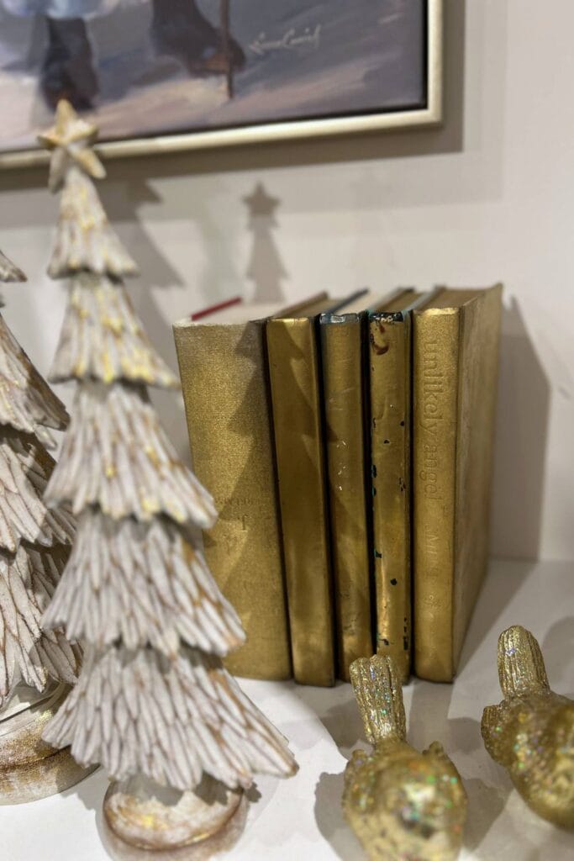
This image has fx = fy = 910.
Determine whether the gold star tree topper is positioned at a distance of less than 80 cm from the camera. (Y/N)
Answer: Y
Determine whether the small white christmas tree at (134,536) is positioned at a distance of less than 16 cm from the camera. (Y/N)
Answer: N
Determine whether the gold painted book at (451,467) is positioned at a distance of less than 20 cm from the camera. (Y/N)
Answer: N
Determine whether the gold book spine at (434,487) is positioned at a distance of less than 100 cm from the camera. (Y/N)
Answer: Y
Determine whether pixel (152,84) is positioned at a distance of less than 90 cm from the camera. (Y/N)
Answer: Y
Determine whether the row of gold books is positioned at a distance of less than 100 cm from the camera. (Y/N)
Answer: Y
